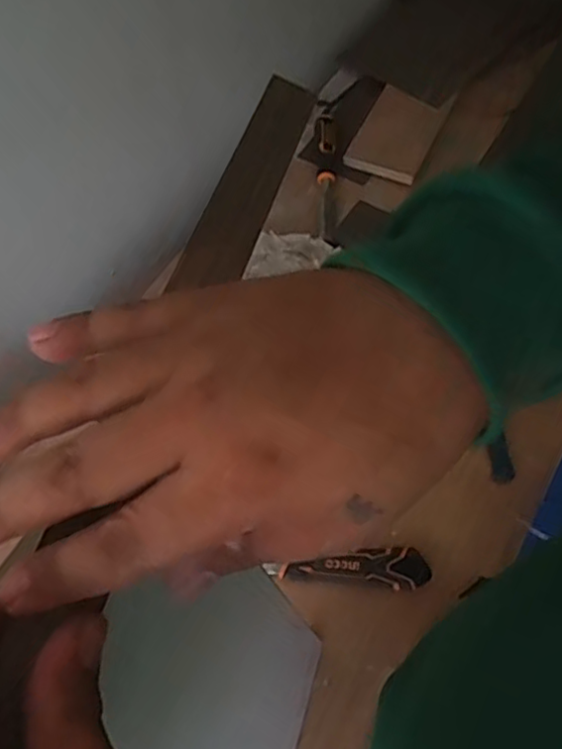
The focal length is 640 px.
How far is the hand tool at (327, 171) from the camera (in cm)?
100.5
